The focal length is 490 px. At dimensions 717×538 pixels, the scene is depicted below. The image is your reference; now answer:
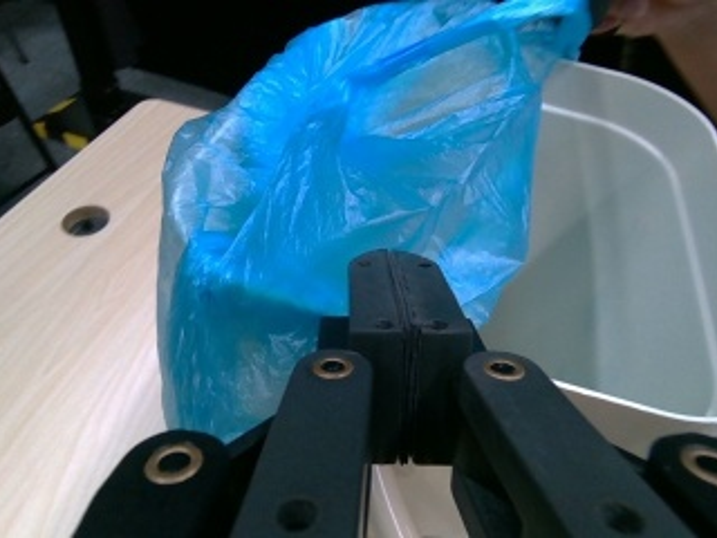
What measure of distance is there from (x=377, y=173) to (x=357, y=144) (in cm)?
1.4

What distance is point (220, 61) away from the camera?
1.567 m

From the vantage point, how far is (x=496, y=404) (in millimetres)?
65

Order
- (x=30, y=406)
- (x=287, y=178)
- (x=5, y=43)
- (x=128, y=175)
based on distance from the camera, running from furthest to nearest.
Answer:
(x=5, y=43) > (x=128, y=175) > (x=30, y=406) > (x=287, y=178)

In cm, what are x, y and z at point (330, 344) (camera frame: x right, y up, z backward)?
(-0.5, -1.4, -8.9)

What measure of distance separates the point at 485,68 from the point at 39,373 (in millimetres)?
427

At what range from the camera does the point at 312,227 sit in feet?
0.425

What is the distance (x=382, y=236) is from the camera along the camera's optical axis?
0.141m

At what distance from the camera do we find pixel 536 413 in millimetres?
64

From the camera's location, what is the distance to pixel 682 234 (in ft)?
0.602

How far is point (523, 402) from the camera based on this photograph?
0.216 feet

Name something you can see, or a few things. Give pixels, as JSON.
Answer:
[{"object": "blue film", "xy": [357, 144]}]

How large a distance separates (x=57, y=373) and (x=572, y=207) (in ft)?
1.376

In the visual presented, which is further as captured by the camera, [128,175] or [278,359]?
[128,175]

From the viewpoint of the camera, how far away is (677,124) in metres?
0.204

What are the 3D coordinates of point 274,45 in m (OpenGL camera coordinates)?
(-0.253, 0.671, -1.455)

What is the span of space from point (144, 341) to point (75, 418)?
0.083 metres

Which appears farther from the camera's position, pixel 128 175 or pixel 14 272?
pixel 128 175
